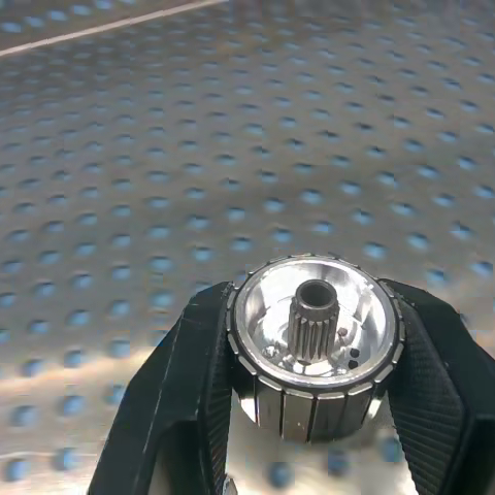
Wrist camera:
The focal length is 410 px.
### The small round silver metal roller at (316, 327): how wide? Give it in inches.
approx. 1.3 inches

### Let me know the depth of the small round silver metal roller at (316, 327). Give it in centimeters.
approx. 7.5 centimeters

